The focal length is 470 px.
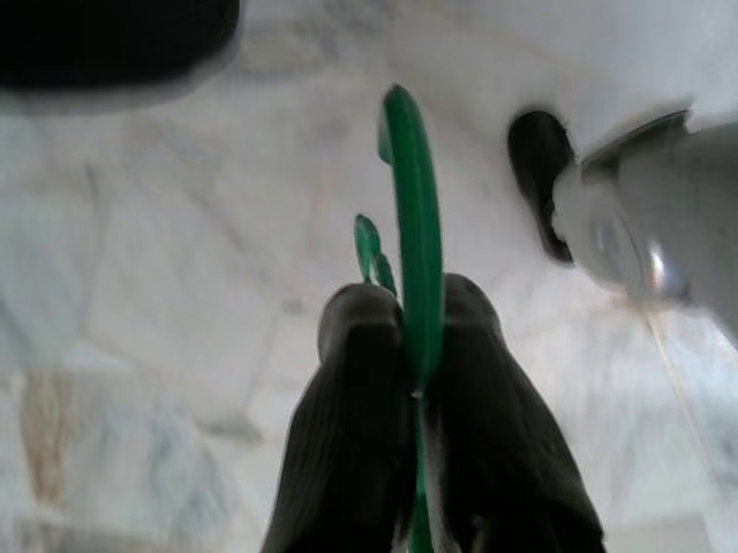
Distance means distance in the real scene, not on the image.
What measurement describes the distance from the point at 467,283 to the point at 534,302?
56.6 centimetres

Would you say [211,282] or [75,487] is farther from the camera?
[75,487]

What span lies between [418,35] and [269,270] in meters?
0.37

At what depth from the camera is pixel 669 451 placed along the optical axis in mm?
632

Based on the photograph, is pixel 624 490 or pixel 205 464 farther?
pixel 205 464

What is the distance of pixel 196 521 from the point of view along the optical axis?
2.748ft

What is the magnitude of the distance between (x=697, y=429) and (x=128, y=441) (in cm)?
90.2

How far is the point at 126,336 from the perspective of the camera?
80.2 centimetres

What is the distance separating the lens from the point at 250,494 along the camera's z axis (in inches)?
31.32

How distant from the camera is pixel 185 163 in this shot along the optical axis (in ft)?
2.21

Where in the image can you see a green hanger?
[414, 229]

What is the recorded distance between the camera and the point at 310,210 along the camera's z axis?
643 millimetres

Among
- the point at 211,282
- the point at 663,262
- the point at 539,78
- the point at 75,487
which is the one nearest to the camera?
the point at 663,262

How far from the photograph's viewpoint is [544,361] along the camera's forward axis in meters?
0.63

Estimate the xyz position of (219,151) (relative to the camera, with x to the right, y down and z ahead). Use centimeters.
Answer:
(-21.1, -17.6, 65.3)

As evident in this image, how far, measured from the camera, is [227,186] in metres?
0.66

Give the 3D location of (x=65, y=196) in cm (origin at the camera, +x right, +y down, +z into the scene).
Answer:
(-52.0, -13.8, 79.1)

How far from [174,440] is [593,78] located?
83.7 cm

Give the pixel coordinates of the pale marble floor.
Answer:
(173,289)
